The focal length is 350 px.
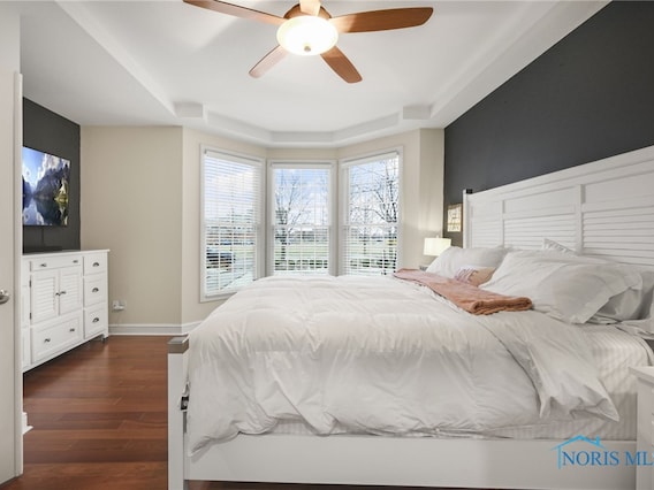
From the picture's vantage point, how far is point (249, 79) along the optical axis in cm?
340

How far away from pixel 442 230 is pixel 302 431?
3.50 metres

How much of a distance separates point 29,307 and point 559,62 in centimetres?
449

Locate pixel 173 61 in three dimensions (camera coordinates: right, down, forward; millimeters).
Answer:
(-1339, -1596, 2998)

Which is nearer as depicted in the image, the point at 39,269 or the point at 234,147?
the point at 39,269

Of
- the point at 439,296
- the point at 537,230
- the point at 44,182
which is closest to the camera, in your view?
the point at 439,296

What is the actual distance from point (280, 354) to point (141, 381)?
202cm

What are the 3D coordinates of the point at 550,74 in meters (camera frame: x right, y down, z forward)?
(1.62, -1.24, 2.64)

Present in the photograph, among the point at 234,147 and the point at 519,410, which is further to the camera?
the point at 234,147

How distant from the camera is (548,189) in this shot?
2618 millimetres

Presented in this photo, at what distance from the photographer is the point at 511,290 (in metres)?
2.10

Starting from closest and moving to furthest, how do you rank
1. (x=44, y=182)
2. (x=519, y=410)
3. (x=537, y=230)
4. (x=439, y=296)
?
1. (x=519, y=410)
2. (x=439, y=296)
3. (x=537, y=230)
4. (x=44, y=182)

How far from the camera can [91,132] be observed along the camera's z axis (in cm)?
418

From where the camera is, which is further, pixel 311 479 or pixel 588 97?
pixel 588 97

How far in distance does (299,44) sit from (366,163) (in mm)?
3054

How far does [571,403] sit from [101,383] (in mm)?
3164

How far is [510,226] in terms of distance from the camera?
3.11 meters

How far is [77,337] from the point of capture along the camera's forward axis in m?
3.44

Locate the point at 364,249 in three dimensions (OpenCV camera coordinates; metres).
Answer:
(0.53, 0.06, 5.14)

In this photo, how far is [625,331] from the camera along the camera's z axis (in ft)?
5.60

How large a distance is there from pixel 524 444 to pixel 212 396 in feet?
4.38

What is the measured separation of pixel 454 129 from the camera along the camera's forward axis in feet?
13.9

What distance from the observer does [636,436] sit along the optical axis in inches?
60.9
